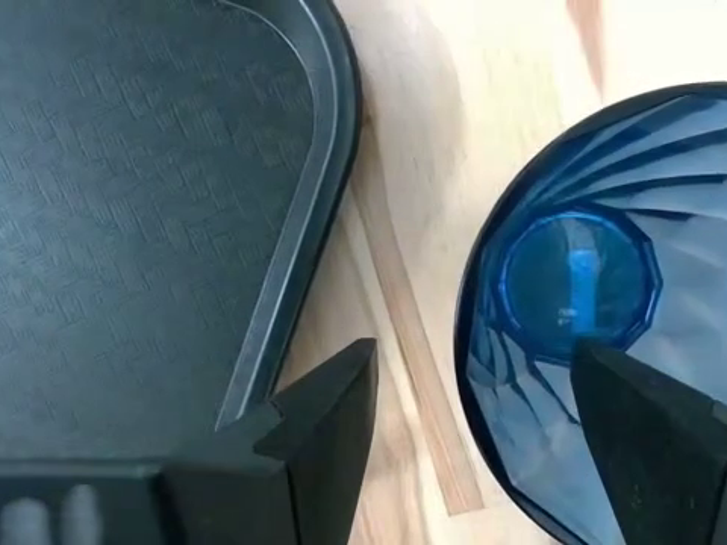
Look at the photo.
Looking at the image, how far left or right of the fingertips is the tray located at (x=155, y=114)?
A: right by 126 mm B: left by 126 mm
B
How deep is the tray located at (x=155, y=114) relative to the fingertips, in the gripper's pointing direction?
A: 113 mm B: 516 mm C: 241 mm
A
